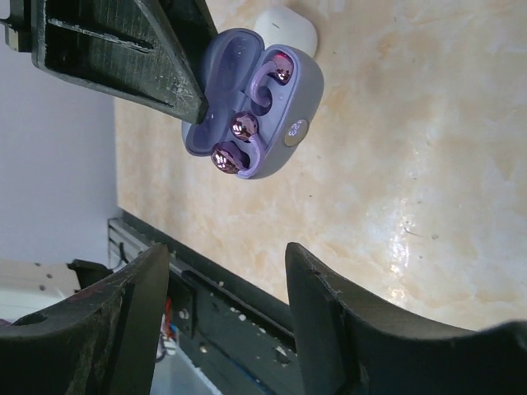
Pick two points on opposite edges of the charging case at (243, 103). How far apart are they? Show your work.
Real span ≈ 5.2 cm
Edge pixels: (202, 86), (308, 129)
Span in the image = √((308 - 202)² + (129 - 86)²) = 114 px
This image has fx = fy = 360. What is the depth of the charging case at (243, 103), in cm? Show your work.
Depth = focal length × real span / span in the image = 360 × 5.2 / 114 = 16.4 cm
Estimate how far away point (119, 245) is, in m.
0.733
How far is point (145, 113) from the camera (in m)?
0.568
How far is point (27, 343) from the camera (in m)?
0.047
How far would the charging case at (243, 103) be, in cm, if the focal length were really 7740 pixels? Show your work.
Depth = focal length × real span / span in the image = 7740 × 5.2 / 114 = 353.1 cm
